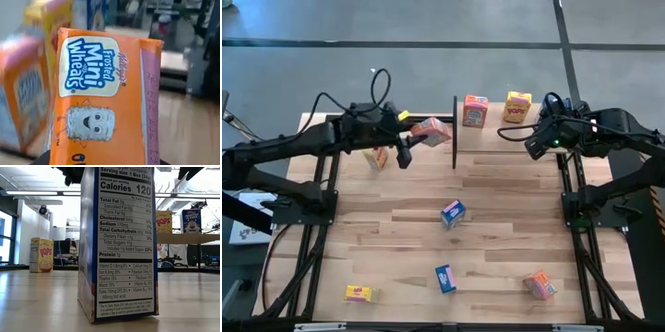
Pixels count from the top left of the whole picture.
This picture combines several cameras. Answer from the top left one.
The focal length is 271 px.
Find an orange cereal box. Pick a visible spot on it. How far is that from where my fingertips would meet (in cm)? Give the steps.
Where the fingertips would meet: at (100, 163), depth ≈ 11.0 cm
Orange cereal box: at (103, 134), depth ≈ 7.7 cm
Ahead = object depth − fingertip depth = 7.7 − 11.0 = -3.3 cm
Right of the fingertips ≈ -0.2 cm
Down from the fingertips ≈ -1.4 cm
Distance = √(ahead² + right² + down²) = √((-3.3)² + (-0.2)² + (-1.4)²) = 3.6 cm
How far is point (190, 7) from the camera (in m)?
2.511
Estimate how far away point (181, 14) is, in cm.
237.5
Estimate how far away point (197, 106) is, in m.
0.606
